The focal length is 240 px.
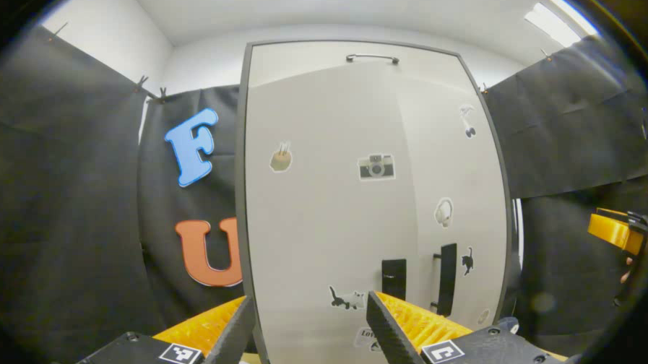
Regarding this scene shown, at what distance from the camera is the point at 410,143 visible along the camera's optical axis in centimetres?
35.3

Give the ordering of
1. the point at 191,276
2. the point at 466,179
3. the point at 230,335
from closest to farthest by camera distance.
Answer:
the point at 230,335 → the point at 466,179 → the point at 191,276

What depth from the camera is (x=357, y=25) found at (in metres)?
1.497

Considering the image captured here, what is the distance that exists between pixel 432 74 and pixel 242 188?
17.98 inches

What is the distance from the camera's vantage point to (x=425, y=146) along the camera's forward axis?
0.355m

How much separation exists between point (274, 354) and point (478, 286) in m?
0.398

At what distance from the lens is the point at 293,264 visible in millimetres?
310

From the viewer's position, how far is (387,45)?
41.6 centimetres

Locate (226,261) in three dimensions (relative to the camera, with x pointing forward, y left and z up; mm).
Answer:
(750, 358, -328)

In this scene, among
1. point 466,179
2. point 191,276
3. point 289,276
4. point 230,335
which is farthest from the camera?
point 191,276

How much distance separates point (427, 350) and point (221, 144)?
0.938 m

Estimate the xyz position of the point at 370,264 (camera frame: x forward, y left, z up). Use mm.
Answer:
(313, -70, -136)

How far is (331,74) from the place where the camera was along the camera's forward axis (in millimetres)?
378

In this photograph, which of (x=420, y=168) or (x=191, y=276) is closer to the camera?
(x=420, y=168)

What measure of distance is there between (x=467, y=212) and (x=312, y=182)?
0.897 feet

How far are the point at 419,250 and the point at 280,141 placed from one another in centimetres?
28.6

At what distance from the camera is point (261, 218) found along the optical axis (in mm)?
322

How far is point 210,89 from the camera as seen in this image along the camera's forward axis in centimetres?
90.3

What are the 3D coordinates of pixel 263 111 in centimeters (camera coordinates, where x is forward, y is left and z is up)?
(35.5, 9.8, 13.3)

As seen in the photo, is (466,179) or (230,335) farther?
(466,179)

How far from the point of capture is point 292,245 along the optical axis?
1.032ft

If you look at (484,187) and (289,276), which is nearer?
(289,276)

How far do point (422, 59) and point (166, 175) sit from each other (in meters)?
0.962
